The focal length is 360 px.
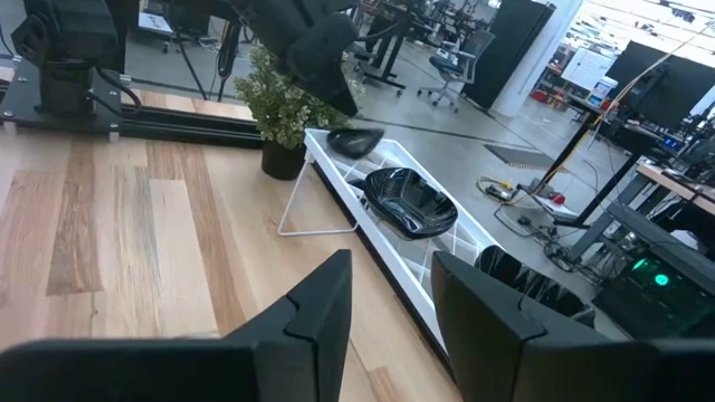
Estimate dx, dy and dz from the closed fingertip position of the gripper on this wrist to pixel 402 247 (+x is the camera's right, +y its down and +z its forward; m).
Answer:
(0.027, 0.019, 0.193)

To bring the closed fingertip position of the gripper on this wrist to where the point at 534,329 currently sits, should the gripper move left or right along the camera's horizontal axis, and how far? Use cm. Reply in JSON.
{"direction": "right", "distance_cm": 1.9}

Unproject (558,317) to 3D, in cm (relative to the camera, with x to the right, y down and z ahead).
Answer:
(3.7, 2.1, 6.6)

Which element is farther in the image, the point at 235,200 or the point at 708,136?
the point at 708,136

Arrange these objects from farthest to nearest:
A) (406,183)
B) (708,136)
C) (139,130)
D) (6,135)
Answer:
(708,136) > (139,130) > (6,135) > (406,183)

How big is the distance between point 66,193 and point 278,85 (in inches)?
10.86

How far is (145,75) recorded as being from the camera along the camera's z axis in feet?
8.79

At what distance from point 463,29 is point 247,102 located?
17.185 ft

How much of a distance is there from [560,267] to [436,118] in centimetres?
245.6

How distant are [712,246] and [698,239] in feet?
0.23

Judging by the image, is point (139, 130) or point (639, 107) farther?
point (639, 107)

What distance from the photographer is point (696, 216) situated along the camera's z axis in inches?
87.85

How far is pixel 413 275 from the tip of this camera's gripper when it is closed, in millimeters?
184

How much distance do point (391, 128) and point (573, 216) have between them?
182.4cm

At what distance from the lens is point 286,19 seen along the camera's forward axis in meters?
0.32

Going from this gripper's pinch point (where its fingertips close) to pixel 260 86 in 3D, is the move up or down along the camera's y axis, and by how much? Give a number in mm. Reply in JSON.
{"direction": "up", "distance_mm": 173}

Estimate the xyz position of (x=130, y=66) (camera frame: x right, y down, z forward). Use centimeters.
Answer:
(-171.6, -102.4, 269.9)

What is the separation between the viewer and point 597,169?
352.6 cm

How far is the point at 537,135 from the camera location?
5389mm

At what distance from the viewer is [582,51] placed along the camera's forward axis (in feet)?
15.41

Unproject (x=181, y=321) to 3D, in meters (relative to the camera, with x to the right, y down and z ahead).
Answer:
(-0.164, 0.111, 0.335)

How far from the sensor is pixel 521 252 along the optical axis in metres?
2.56

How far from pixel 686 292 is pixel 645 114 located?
1.32m

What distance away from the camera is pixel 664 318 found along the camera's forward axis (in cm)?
207.2

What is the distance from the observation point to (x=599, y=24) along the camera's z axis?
14.920ft

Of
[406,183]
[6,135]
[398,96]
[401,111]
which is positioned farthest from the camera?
[398,96]
